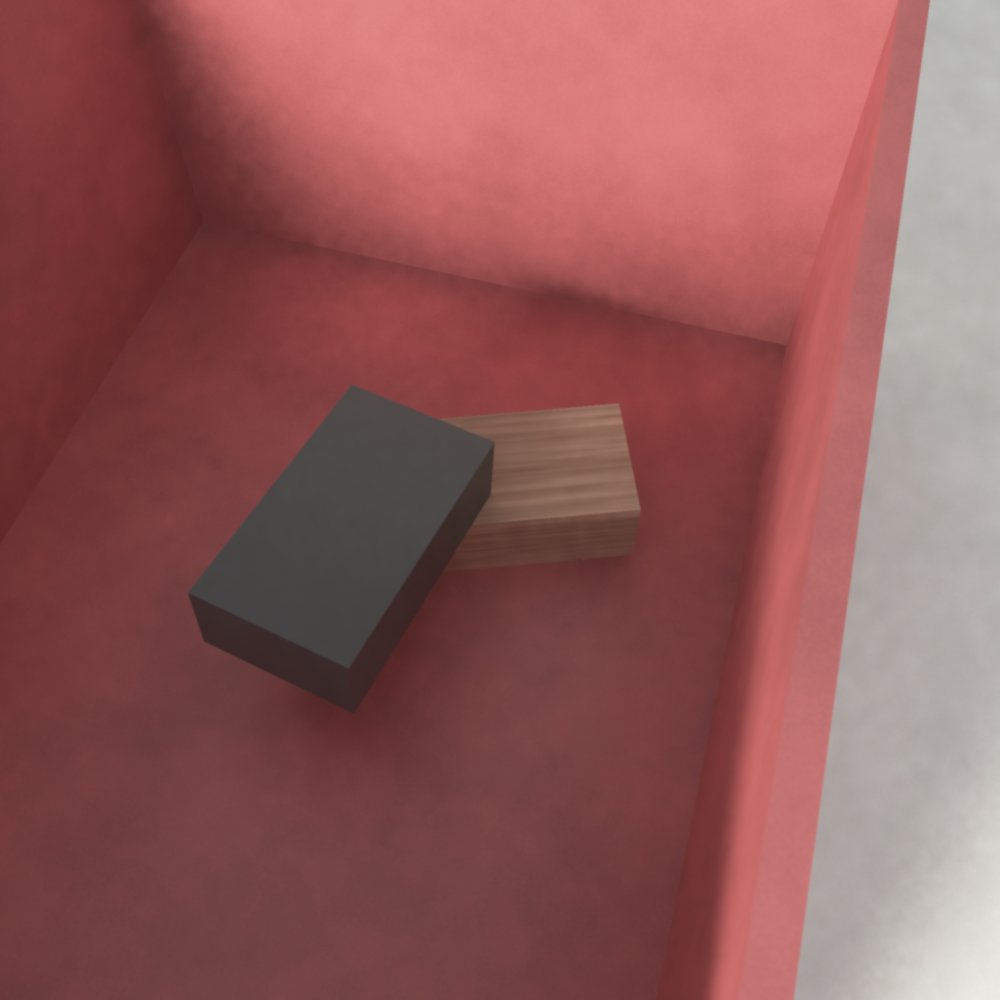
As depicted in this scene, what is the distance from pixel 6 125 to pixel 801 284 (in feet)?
1.007

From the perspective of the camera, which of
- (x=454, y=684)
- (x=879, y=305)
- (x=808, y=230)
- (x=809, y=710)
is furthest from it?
(x=808, y=230)

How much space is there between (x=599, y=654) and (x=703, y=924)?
14.8 cm

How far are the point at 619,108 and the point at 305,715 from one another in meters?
0.251

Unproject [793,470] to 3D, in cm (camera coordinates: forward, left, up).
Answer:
(31.3, -8.4, 0.8)

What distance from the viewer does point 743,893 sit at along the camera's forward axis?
0.209 metres

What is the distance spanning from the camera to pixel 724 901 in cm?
23.4

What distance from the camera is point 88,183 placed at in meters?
0.430

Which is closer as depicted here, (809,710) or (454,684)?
(809,710)

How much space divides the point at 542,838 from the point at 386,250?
0.910 feet

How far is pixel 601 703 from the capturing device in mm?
392

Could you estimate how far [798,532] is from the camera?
0.263 m

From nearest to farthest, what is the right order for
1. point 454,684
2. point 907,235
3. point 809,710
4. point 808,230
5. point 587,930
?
point 809,710
point 587,930
point 454,684
point 808,230
point 907,235

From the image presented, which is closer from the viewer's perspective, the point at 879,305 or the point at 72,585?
the point at 879,305

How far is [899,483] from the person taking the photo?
446 mm

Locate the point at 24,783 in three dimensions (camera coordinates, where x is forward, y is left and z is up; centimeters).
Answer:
(37.7, 16.4, -9.8)

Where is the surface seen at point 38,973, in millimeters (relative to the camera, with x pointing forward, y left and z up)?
(344, 145, -149)

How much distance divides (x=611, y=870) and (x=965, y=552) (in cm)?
19.1

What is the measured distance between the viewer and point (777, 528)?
31.8 cm

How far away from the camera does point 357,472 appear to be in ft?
1.202

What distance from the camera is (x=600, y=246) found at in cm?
46.7

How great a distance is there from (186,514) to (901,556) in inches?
11.16

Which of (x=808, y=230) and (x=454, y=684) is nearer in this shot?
(x=454, y=684)
